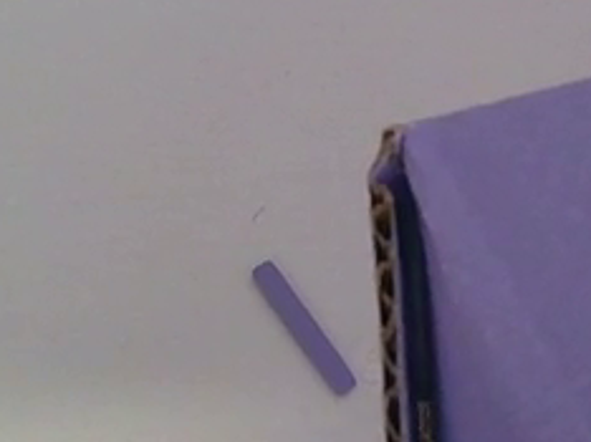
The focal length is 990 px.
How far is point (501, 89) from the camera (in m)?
0.264
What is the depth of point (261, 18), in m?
0.242
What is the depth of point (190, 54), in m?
0.233
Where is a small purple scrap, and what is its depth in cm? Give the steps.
Pixel: (304, 329)
Edge pixels: (258, 266), (350, 392)
Size in the image = √((350 - 258)² + (392 - 266)²) = 156 px
Actual size ≈ 3.6 cm
Depth = focal length · actual size / size in the image = 990 · 3.6 / 156 = 22.8 cm
